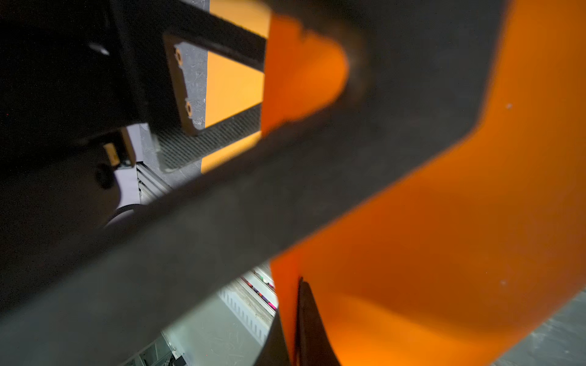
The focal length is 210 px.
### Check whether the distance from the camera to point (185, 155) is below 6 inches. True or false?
True

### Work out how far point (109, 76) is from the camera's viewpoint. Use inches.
2.8 inches

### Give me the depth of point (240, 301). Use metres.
0.353 metres

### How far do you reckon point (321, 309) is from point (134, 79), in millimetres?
167 millimetres

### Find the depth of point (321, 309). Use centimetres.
15.2 centimetres

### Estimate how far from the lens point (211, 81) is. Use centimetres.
29.6 centimetres

